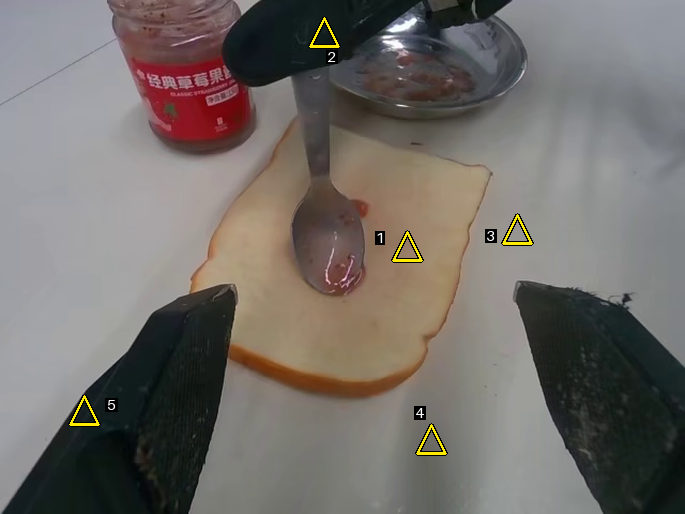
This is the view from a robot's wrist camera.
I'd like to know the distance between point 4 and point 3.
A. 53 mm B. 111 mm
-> B.
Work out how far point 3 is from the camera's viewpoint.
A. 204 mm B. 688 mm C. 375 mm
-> A.
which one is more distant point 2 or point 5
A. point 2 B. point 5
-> A.
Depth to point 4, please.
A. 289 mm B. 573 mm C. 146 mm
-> C.
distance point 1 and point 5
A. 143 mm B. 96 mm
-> A.
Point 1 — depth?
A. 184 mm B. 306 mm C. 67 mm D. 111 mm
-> A.
